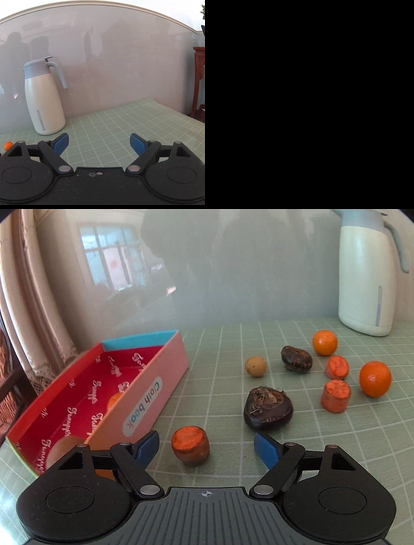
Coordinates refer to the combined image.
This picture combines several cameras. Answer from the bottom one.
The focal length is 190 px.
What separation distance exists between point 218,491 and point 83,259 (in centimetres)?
61.7

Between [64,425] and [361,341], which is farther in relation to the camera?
[361,341]

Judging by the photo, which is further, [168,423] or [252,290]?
[252,290]

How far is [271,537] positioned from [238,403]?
17.7 centimetres

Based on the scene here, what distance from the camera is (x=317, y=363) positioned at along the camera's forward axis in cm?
23.9

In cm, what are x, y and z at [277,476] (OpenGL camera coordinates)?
(2.8, -3.6, -6.8)

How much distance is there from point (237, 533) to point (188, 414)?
6.87 inches

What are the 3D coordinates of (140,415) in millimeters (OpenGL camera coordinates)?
(-66, -27, -184)

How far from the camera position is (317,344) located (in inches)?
9.46

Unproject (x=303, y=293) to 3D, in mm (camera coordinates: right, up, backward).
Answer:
(222, 217, -368)

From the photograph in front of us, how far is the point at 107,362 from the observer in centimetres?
32.9

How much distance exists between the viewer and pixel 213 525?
0.147ft

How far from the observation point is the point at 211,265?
0.371 metres

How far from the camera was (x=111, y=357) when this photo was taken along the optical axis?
32.9 cm

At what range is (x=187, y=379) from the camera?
0.884 feet

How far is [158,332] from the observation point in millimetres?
270

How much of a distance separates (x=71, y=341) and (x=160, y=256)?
388 mm

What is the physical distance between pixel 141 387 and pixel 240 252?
1.184 feet

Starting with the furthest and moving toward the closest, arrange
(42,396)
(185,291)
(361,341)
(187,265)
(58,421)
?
(185,291)
(187,265)
(361,341)
(58,421)
(42,396)

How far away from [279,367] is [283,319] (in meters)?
0.182

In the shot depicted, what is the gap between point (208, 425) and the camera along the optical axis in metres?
0.194

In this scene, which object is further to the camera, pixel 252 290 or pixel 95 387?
pixel 252 290

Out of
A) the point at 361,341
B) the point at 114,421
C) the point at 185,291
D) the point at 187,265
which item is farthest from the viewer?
the point at 185,291
